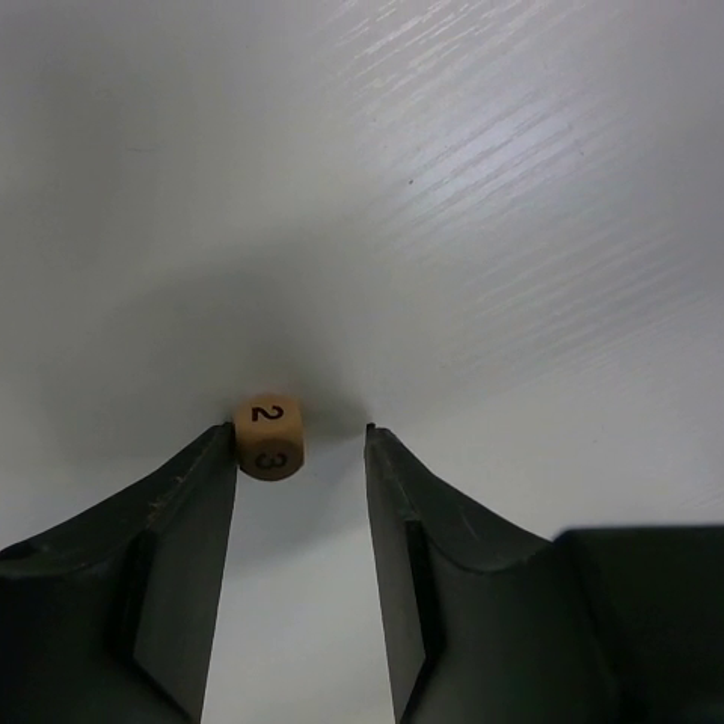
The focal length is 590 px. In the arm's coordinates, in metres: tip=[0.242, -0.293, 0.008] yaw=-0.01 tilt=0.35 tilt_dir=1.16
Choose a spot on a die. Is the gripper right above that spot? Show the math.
Die: at (269, 430)
Where the gripper would land: (297, 436)
Gap right in the image ≈ -0.008 m
Gap up in the image ≈ 0.008 m
Image right, in the arm's axes = (cos(yaw), sin(yaw)) = (cos(-0.01), sin(-0.01)) = (1.000, -0.010)
Image up, in the arm's axes = (-sin(yaw), cos(yaw)) = (0.010, 1.000)
Move = gap right × image right + gap up × image up = -0.008 × (1.000, -0.010) + 0.008 × (0.010, 1.000) = (-0.008, 0.008) m
Target = tip + move = (0.242, -0.293) + (-0.008, 0.008) = (0.234, -0.285) m
Length of the move = √((-0.008)² + 0.008²) = 0.011 m
Lined up (within 0.02 m)? 0.011 < 0.02, so yes
